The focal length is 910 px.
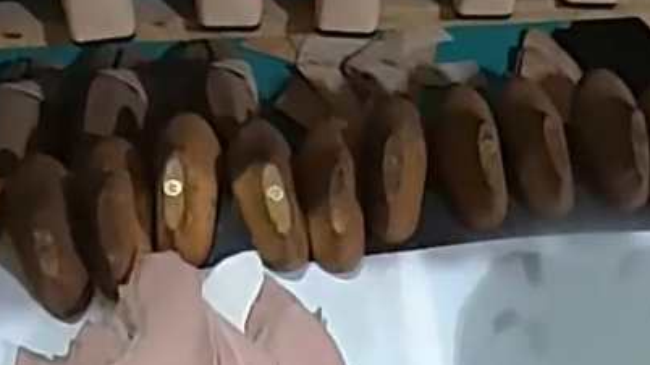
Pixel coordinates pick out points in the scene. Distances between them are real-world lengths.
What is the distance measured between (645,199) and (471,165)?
140mm

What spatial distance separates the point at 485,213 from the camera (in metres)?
0.682

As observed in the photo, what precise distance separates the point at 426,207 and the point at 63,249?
0.897 ft

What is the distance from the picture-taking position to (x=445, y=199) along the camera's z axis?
71.6 centimetres

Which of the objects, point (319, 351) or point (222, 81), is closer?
point (319, 351)

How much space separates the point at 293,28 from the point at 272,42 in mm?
324

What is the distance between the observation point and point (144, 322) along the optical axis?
0.589 m

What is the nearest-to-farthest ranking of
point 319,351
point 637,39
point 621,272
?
1. point 319,351
2. point 621,272
3. point 637,39

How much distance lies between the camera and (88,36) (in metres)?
0.652

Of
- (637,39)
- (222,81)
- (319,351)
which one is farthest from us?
(637,39)

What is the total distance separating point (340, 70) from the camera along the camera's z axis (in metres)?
0.976

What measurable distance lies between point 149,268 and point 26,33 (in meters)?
0.204

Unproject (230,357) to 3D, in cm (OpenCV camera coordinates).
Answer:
(-5.8, 10.8, 55.7)

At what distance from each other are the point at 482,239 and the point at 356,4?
0.202m

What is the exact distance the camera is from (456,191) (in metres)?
0.707

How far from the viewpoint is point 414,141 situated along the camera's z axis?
715 millimetres

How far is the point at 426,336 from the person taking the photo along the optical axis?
649mm

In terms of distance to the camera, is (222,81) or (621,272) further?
(222,81)

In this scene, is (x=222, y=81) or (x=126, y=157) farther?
(x=222, y=81)

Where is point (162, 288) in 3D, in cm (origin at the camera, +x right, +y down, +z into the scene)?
(-10.7, 7.1, 60.5)

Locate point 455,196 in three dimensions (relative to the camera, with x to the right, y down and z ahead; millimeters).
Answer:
(102, 11, 706)

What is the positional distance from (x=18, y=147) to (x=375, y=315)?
1.186ft

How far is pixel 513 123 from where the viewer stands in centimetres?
72.8
